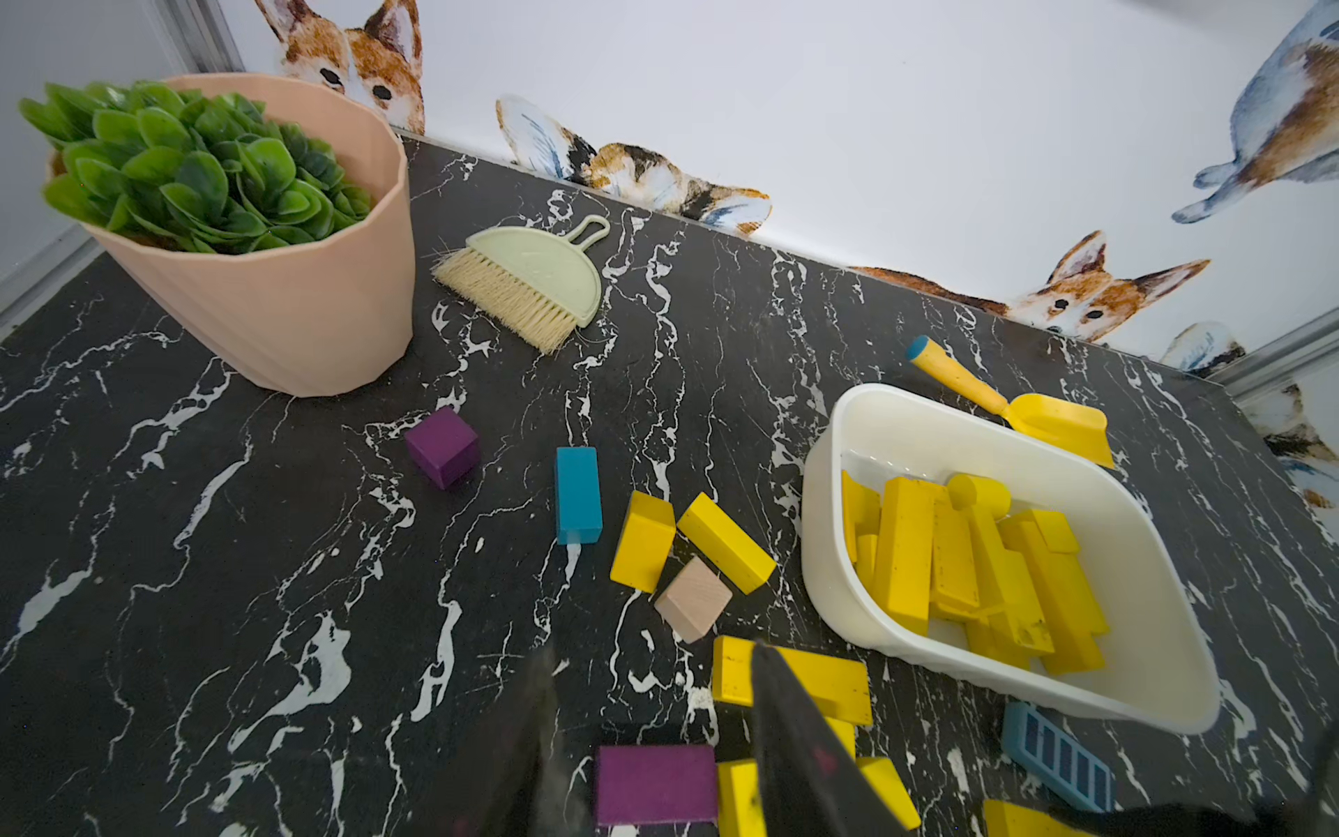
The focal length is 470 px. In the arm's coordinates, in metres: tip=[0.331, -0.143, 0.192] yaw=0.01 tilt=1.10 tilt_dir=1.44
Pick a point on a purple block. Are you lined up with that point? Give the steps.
Purple block: at (653, 782)
Where the gripper would land if lowered vertically: (557, 725)
Gap right in the picture ≈ 0.046 m
Gap up in the picture ≈ -0.021 m
Picture right, in the arm's axes = (cos(yaw), sin(yaw)) = (cos(0.01), sin(0.01)) = (1.000, 0.010)
Picture up, in the arm's axes = (-sin(yaw), cos(yaw)) = (-0.010, 1.000)
Move = gap right · picture right + gap up · picture up = 0.046 · (1.000, 0.010) + (-0.021) · (-0.010, 1.000) = (0.046, -0.021) m
Goal = tip + move = (0.331, -0.143) + (0.046, -0.021) = (0.377, -0.164) m
Distance to move = √(0.046² + (-0.021)²) = 0.051 m
Lined up (within 0.02 m)? 0.051 ≥ 0.02, so no
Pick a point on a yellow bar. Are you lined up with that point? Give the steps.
Yellow bar: at (708, 527)
Where the gripper would land if lowered vertically: (557, 725)
Gap right in the picture ≈ 0.076 m
Gap up in the picture ≈ 0.094 m
Picture right, in the arm's axes = (cos(yaw), sin(yaw)) = (cos(0.01), sin(0.01)) = (1.000, 0.010)
Picture up, in the arm's axes = (-sin(yaw), cos(yaw)) = (-0.010, 1.000)
Move = gap right · picture right + gap up · picture up = 0.076 · (1.000, 0.010) + 0.094 · (-0.010, 1.000) = (0.075, 0.095) m
Goal = tip + move = (0.331, -0.143) + (0.075, 0.095) = (0.406, -0.048) m
Distance to move = √(0.075² + 0.095²) = 0.121 m
Lined up (within 0.02 m)? 0.121 ≥ 0.02, so no
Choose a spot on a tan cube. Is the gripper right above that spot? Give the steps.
Tan cube: at (694, 597)
Where the gripper would land if lowered vertically: (557, 725)
Gap right in the picture ≈ 0.065 m
Gap up in the picture ≈ 0.055 m
Picture right, in the arm's axes = (cos(yaw), sin(yaw)) = (cos(0.01), sin(0.01)) = (1.000, 0.010)
Picture up, in the arm's axes = (-sin(yaw), cos(yaw)) = (-0.010, 1.000)
Move = gap right · picture right + gap up · picture up = 0.065 · (1.000, 0.010) + 0.055 · (-0.010, 1.000) = (0.064, 0.056) m
Goal = tip + move = (0.331, -0.143) + (0.064, 0.056) = (0.395, -0.087) m
Distance to move = √(0.064² + 0.056²) = 0.085 m
Lined up (within 0.02 m)? 0.085 ≥ 0.02, so no
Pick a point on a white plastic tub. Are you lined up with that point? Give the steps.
White plastic tub: at (895, 434)
Where the gripper would land if lowered vertically: (557, 725)
Gap right in the picture ≈ 0.224 m
Gap up in the picture ≈ 0.173 m
Picture right, in the arm's axes = (cos(yaw), sin(yaw)) = (cos(0.01), sin(0.01)) = (1.000, 0.010)
Picture up, in the arm's axes = (-sin(yaw), cos(yaw)) = (-0.010, 1.000)
Move = gap right · picture right + gap up · picture up = 0.224 · (1.000, 0.010) + 0.173 · (-0.010, 1.000) = (0.222, 0.175) m
Goal = tip + move = (0.331, -0.143) + (0.222, 0.175) = (0.553, 0.032) m
Distance to move = √(0.222² + 0.175²) = 0.283 m
Lined up (within 0.02 m)? 0.283 ≥ 0.02, so no
